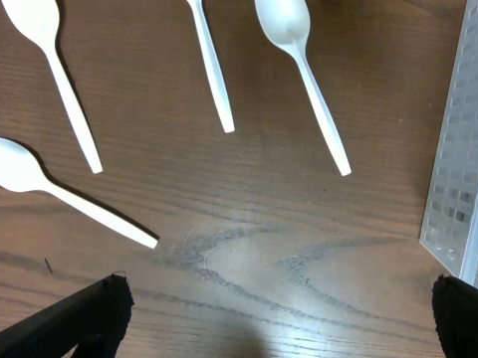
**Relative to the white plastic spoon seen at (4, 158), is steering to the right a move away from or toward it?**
Away from

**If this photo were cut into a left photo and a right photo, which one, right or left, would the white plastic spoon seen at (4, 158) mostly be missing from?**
Right

